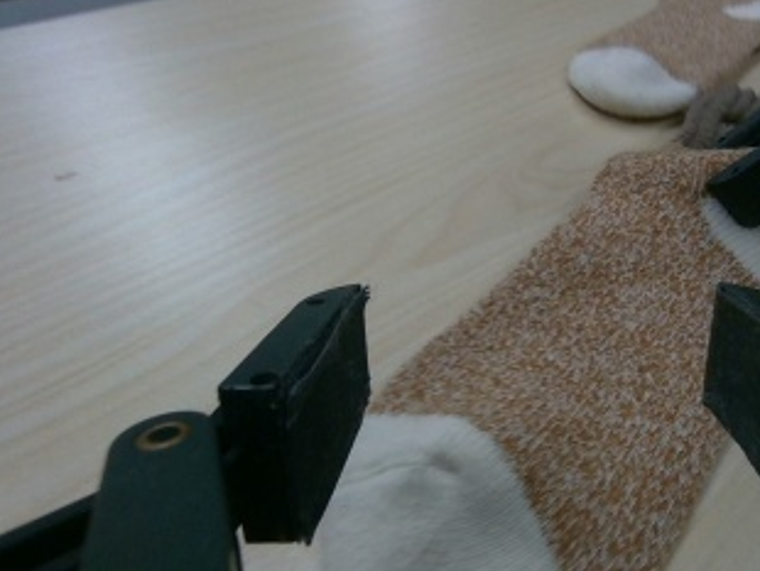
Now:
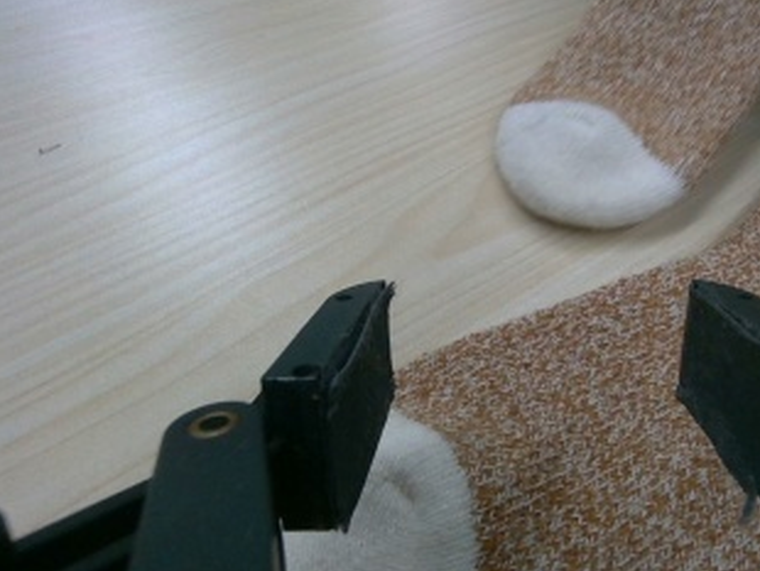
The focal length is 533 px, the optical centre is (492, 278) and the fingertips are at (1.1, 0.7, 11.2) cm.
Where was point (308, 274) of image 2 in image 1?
[305, 280]
